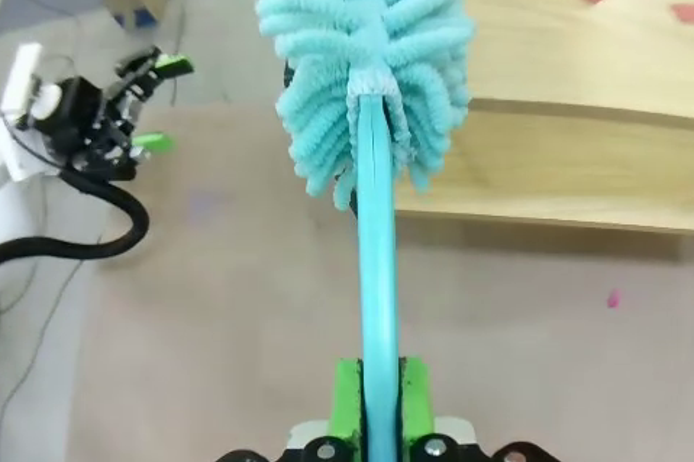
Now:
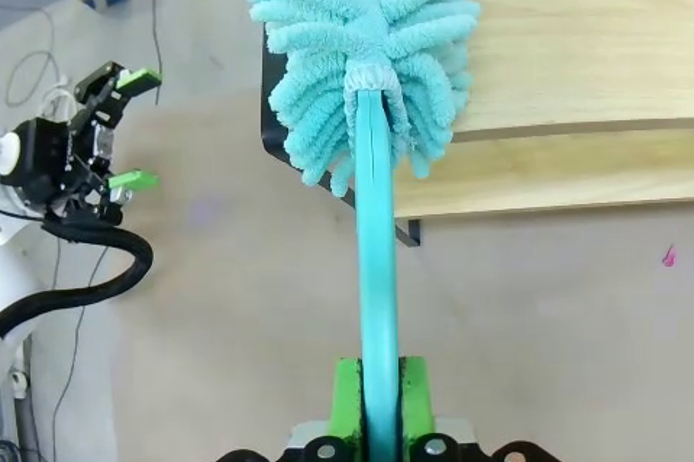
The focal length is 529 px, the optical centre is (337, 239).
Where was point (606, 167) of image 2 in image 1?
[558, 191]
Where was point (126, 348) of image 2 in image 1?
[102, 320]
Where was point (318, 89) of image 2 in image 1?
moved
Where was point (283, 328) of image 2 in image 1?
[254, 319]
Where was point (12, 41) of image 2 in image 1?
[39, 39]
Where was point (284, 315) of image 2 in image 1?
[258, 307]
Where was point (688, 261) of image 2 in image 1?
[634, 307]
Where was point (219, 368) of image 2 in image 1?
[187, 349]
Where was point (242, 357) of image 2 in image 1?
[211, 341]
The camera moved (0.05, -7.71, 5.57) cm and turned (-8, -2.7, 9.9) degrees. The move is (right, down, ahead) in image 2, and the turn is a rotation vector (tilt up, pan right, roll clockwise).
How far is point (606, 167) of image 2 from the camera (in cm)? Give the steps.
Match in image 1: (558, 191)
Lens distortion: too large to triangulate
Depth ~ 32.8 cm
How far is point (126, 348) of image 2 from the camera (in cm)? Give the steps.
Match in image 1: (102, 320)
Lens distortion: too large to triangulate
Depth ~ 65.4 cm
